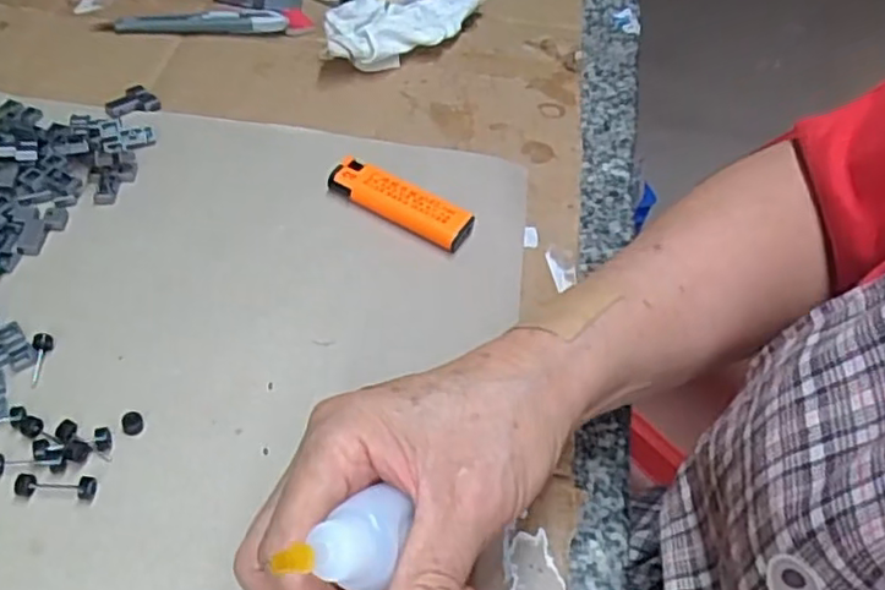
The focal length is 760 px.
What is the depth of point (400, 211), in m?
0.405
